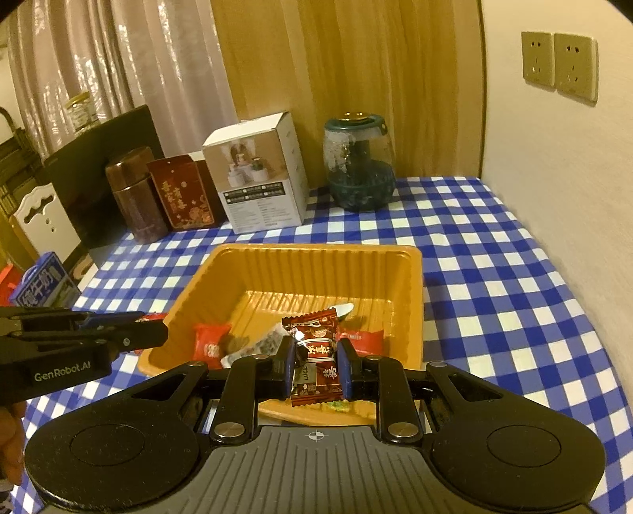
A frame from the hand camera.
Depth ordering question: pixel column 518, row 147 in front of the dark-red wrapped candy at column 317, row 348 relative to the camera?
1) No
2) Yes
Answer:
1) No
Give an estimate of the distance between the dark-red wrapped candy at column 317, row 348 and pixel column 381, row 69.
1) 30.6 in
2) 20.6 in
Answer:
2) 20.6 in
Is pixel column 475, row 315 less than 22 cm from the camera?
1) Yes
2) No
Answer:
2) No
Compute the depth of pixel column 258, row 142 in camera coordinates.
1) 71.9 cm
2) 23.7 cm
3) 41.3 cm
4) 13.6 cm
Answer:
3) 41.3 cm
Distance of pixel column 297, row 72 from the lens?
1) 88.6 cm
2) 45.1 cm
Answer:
2) 45.1 cm
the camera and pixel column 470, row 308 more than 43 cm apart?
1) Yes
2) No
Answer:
2) No
